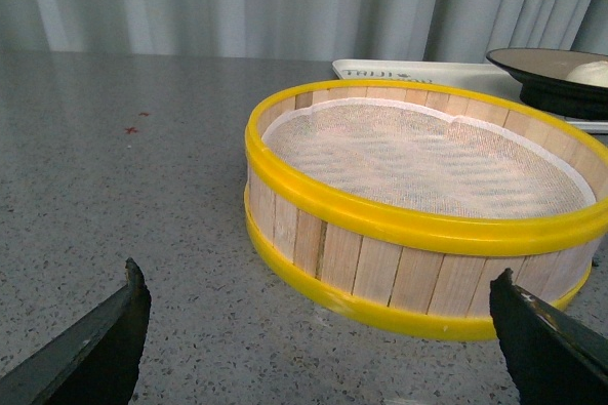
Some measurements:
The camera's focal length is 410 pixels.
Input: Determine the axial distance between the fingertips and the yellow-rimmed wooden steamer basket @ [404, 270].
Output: The yellow-rimmed wooden steamer basket @ [404, 270]: 0.07m.
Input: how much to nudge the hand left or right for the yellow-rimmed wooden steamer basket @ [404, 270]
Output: 0.05m right, approximately.
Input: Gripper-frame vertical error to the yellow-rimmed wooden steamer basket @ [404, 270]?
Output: Shift 0.05m down.
